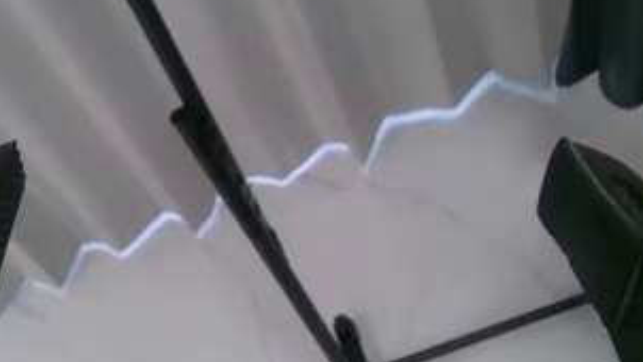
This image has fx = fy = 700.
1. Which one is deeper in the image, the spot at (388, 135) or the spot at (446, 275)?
the spot at (388, 135)
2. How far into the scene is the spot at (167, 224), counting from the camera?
5.4 ft
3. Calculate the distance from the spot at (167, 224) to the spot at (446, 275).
2.2 ft
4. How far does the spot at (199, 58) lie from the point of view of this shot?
4.5 ft
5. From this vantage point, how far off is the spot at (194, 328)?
4.7 ft
